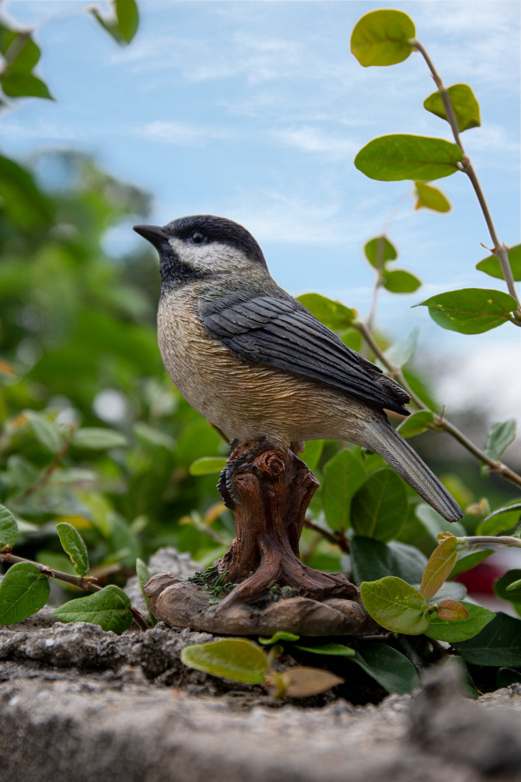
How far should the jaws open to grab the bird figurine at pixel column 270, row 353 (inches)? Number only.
1.7

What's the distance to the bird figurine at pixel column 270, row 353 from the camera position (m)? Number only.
0.278

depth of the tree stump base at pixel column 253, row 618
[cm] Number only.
24.9

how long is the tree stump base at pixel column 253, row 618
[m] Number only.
0.061

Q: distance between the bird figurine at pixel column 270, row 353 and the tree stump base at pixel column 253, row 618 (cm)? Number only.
7.7

